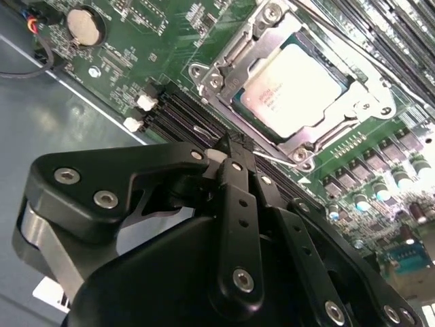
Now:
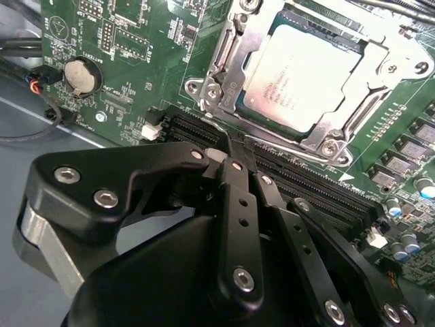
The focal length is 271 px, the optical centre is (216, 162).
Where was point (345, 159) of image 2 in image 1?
[308, 166]
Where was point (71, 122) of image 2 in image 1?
[59, 69]
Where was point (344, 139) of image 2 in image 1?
[313, 150]
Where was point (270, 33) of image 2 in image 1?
[281, 47]
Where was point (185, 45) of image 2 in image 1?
[200, 31]
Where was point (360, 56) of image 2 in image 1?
[346, 88]
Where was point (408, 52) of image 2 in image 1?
[381, 96]
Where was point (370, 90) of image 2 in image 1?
[345, 118]
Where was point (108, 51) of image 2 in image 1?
[120, 11]
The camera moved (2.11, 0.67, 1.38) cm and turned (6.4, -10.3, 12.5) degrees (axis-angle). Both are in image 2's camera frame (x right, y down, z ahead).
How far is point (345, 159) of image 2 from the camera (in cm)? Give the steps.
Match in image 1: (308, 166)
Lens distortion: small
Corrected for the turn = (308, 166) rotated by (-6.4, 10.3, -12.5) degrees = (369, 170)
Parallax in x = 369 − 345 = 24 px
Pixels from centre = 369 − 216 = 153 px
Depth = (focal length × move right − pixels from centre × move ahead) / parallax = (271 × 2.11 − 153 × 1.38) / 24 = (571.81 − 211.14) / 24 = 360.67 / 24 = 15.0 cm
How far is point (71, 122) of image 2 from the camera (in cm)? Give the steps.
Match in image 1: (59, 69)
Lens distortion: small
Corrected for the turn = (59, 69) rotated by (-6.4, 10.3, -12.5) degrees = (110, 135)
Parallax in x = 110 − 71 = 39 px
Pixels from centre = 110 − 216 = -106 px
Depth = (focal length × move right − pixels from centre × move ahead) / parallax = (271 × 2.11 − (-106) × 1.38) / 39 = (571.81 − (-146.28)) / 39 = 718.09 / 39 = 18.4 cm
